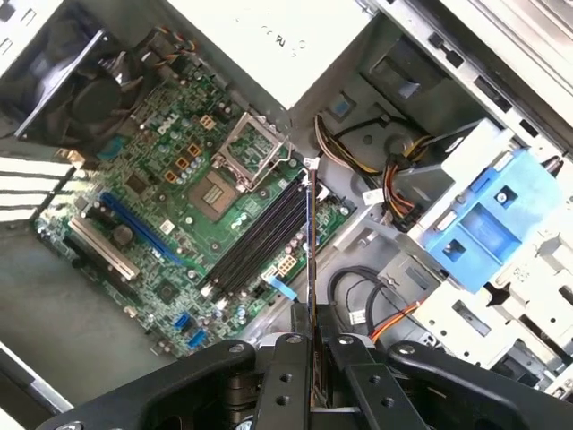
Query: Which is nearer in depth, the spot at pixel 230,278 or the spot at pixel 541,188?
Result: spot at pixel 541,188
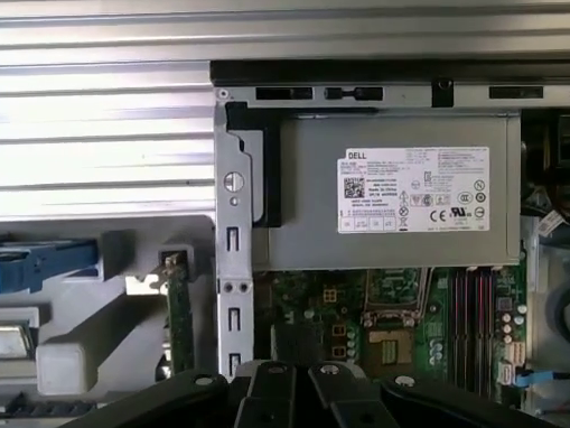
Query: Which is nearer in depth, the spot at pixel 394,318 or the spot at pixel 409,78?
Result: spot at pixel 409,78
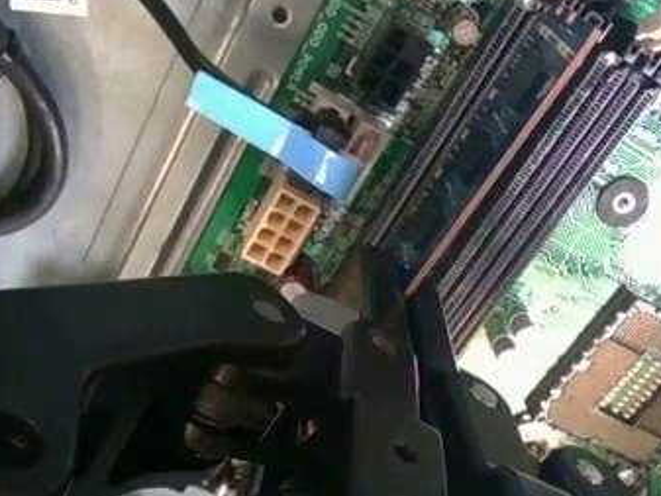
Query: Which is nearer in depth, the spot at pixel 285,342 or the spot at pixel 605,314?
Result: spot at pixel 285,342
